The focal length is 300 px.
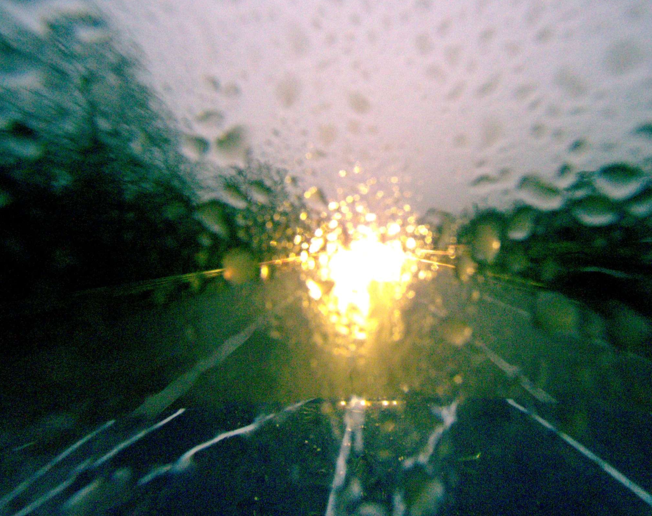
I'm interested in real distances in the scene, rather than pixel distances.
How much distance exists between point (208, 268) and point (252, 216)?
122ft

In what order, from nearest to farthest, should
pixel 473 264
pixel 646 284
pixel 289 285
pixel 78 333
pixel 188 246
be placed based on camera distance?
pixel 78 333, pixel 646 284, pixel 289 285, pixel 473 264, pixel 188 246

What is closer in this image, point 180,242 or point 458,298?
point 458,298

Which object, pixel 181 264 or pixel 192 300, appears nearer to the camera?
pixel 192 300

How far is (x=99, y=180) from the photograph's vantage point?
95.7 ft

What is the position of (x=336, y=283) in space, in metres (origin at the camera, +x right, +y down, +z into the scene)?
(0.54, 1.18, 13.63)

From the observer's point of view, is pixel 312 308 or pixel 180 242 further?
pixel 180 242

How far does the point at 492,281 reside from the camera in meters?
11.4

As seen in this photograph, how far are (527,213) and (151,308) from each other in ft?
261

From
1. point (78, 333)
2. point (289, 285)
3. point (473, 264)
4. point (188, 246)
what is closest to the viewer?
point (78, 333)

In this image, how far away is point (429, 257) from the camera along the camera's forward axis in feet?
91.0

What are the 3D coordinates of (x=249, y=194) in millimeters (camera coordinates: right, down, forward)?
(-14088, -11938, 57428)

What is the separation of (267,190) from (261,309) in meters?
51.4

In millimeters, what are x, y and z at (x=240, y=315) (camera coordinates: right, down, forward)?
(-2198, 1479, 8095)

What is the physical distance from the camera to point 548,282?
369 inches

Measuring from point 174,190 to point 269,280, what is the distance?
23.7 meters

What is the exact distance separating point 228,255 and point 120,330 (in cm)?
1738

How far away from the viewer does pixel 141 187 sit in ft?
96.8

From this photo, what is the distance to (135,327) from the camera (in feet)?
24.4

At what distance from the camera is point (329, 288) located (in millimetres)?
12376

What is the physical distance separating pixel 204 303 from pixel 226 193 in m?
53.6

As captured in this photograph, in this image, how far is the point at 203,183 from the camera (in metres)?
33.8

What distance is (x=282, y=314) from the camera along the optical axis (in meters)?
7.82
